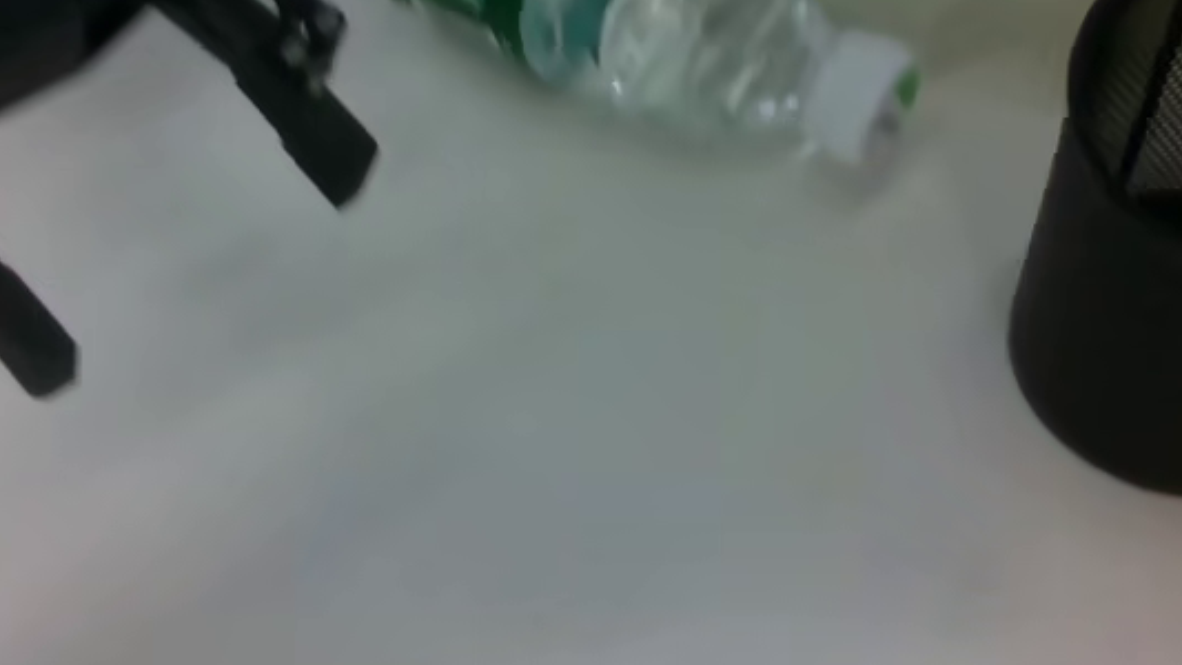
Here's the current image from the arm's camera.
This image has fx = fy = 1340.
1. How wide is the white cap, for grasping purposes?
1in
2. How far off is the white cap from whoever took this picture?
13in
